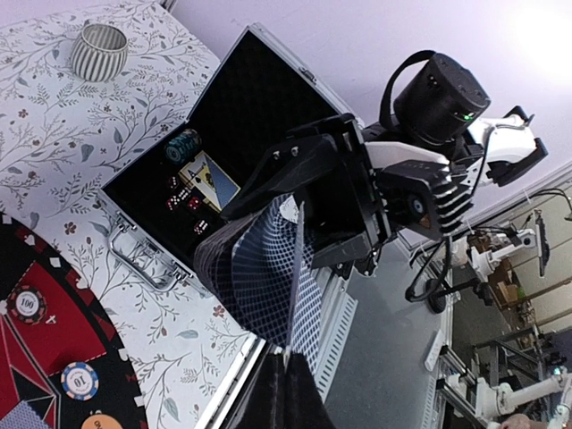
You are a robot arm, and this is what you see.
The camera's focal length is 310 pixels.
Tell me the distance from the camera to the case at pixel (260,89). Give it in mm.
397 mm
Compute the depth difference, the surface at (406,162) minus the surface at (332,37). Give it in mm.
-461 mm
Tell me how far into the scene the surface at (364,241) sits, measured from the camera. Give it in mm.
198 mm
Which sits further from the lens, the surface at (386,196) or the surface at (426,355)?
The surface at (426,355)
